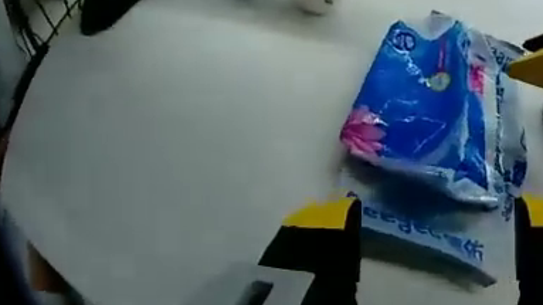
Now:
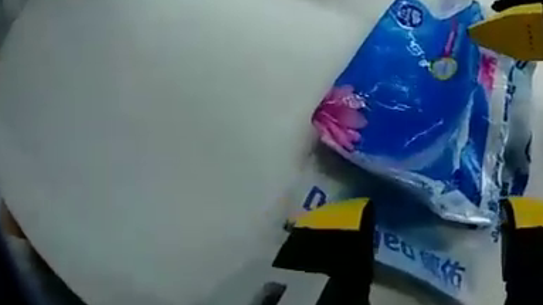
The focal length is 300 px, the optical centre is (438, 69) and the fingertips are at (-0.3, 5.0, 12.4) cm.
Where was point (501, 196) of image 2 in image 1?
[505, 183]
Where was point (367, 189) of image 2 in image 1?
[392, 185]
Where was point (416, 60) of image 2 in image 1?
[415, 78]
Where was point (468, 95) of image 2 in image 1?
[463, 100]
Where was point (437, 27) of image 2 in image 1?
[428, 48]
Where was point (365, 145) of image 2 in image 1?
[386, 151]
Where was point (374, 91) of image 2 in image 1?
[386, 108]
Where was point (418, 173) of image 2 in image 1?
[433, 165]
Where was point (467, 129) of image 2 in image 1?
[466, 128]
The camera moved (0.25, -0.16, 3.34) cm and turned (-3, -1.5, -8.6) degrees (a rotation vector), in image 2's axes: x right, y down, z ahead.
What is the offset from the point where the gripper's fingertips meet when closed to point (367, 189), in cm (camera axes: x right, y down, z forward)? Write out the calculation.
In image 1: (392, 185)
Lens distortion: significant, but it mostly cancels in the depth
Corrected for the turn = (392, 185) rotated by (3, 1.5, 8.6) degrees = (385, 160)
Parallax in y = 160 − 189 = -29 px
Pixels from centre = 160 − 69 = 91 px
Depth = (focal length × move down − pixels from centre × move ahead) / parallax = (300 × (-0.16) − 91 × 3.34) / (-29) = (-48 − 303.94) / (-29) = -351.94 / (-29) = 12.1 cm
Right of the camera ≈ -3.1 cm
Down from the camera ≈ 5.2 cm
Offset = (right, down, depth) − fingertips = (-3.1, 5.2, 12.1) − (-0.3, 5.0, 12.4) = (-2.8, 0.2, -0.3) cm
Between the fingers? maybe
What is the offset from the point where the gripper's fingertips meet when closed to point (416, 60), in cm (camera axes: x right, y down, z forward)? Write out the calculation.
In image 1: (415, 78)
Lens distortion: small
Corrected for the turn = (415, 78) rotated by (3, 1.5, 8.6) degrees = (423, 59)
Parallax in x = 423 − 416 = 7 px, too small to triangulate
Depth ≈ 17.3 cm
Right of the camera = (x − centre x) × depth / focal length = (416 − 438) × 17.3 / 300 = -1.3 cm
Down from the camera = (y − centre y) × depth / focal length = (60 − 69) × 17.3 / 300 = -0.5 cm
Offset = (right, down, depth) − fingertips = (-1.3, -0.5, 17.3) − (-0.3, 5.0, 12.4) = (-1.0, -5.5, 4.9) cm
Between the fingers? no
